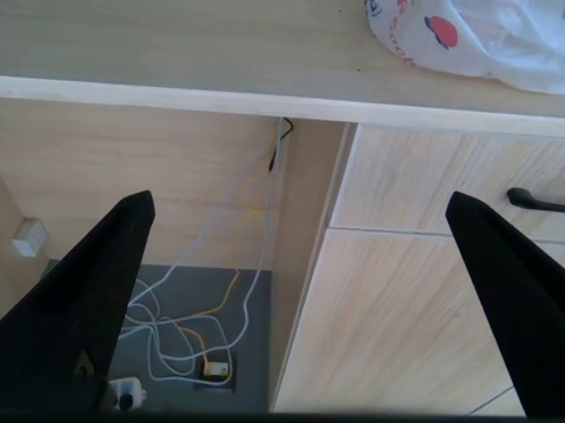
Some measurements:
So is the spot at (277, 357) further from the camera than 100 cm, would you say? Return JSON.

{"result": false}

So is the spot at (148, 346) further from the camera than 200 cm, would you say? Return JSON.

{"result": false}

So is the spot at (245, 321) further from the camera than 50 cm, would you say? Return JSON.

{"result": true}

So is the spot at (474, 80) further from the camera than 10 cm, would you say? Return JSON.

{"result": true}

So is the spot at (466, 78) further from the camera than 20 cm, would you say? Return JSON.

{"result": true}

So is the spot at (251, 320) further from the camera than 200 cm, would you say? Return JSON.

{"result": false}

How far is the spot at (191, 262) from where the picture was taken? Give it in centimeters. Return JSON.

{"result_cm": 121.2}

